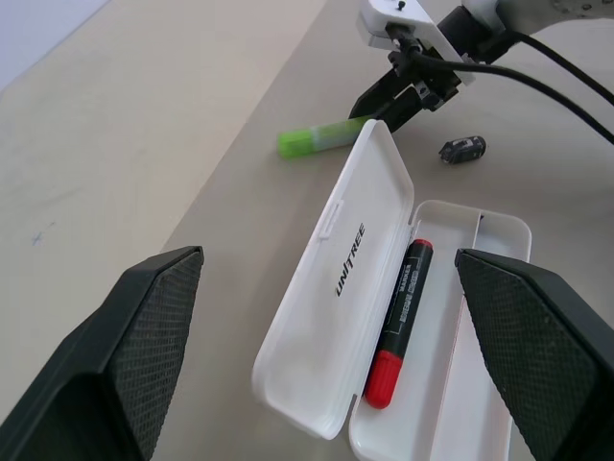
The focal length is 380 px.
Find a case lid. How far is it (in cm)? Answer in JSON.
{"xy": [312, 364], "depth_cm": 19.6}
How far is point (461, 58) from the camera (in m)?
0.30
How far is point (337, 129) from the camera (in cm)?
36.2
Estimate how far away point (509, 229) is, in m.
0.28
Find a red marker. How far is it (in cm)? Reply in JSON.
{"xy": [390, 350], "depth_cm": 23.9}
